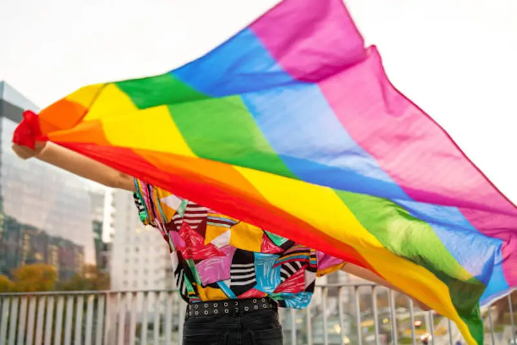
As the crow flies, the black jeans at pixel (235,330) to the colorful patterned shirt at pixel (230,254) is 0.27 metres.
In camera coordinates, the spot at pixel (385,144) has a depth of 2.71 metres.
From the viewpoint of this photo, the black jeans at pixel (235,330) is 2.61 metres away.
